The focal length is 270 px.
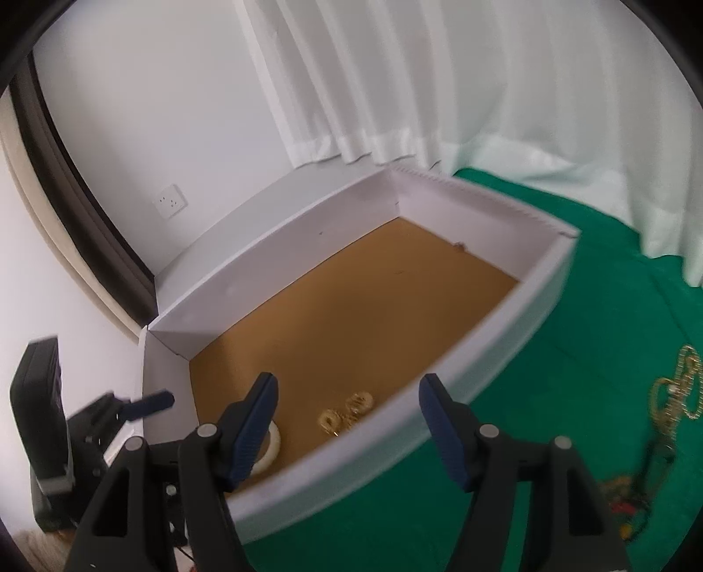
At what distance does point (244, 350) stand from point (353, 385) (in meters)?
0.167

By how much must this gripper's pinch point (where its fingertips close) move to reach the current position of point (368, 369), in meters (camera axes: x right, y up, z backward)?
(0.019, -0.034, -0.146)

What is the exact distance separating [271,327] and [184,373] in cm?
15.5

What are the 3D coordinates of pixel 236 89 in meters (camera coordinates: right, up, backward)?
(-0.359, 0.677, -0.600)

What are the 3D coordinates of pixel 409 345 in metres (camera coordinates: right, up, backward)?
(0.065, -0.046, -0.280)

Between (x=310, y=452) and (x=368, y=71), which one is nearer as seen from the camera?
(x=310, y=452)

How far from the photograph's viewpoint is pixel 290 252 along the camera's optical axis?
1.250 feet

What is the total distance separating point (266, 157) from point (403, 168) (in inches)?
25.87

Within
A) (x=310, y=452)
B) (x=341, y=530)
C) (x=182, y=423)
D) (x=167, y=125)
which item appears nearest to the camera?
(x=341, y=530)

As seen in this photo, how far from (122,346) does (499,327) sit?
0.916 meters

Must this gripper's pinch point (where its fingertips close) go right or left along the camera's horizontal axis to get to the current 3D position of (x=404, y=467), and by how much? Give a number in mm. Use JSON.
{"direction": "right", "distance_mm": 48}

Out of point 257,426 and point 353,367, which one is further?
point 353,367

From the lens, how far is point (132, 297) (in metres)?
0.553

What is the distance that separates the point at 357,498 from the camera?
0.192m

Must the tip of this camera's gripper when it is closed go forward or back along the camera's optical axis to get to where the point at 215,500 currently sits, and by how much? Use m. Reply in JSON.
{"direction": "back", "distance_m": 0.083}

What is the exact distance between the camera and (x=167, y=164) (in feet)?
1.957

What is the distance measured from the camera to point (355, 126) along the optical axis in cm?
67.8

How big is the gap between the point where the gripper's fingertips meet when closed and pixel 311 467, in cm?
7.0

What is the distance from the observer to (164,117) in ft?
1.673

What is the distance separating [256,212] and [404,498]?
30.04 inches

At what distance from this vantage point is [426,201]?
1.169 ft

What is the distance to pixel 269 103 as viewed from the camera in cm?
69.7

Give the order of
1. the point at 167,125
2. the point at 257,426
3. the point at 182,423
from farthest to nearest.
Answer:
the point at 167,125 > the point at 182,423 > the point at 257,426

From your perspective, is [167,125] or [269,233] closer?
[269,233]

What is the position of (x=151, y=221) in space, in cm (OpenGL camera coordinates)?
(-61.7, 25.4, -65.0)

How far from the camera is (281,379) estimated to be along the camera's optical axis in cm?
29.5

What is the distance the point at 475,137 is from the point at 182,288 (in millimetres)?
767
